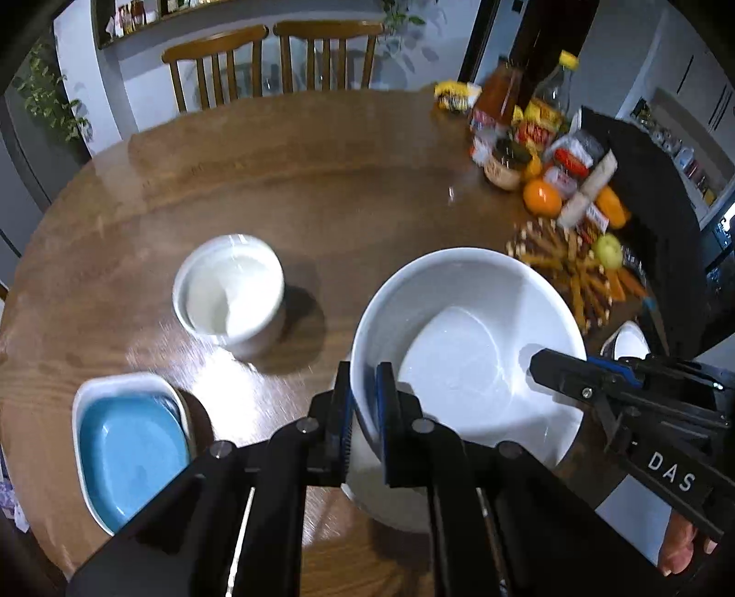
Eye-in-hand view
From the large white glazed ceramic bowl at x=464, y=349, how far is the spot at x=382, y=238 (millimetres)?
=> 158 mm
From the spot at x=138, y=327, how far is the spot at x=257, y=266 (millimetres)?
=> 143 mm
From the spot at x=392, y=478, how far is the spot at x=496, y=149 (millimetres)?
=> 376 mm
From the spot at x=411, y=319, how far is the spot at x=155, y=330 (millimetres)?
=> 220 mm
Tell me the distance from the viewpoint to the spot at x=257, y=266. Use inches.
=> 7.6 in
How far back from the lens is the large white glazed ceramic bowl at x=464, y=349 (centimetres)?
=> 14.7 cm
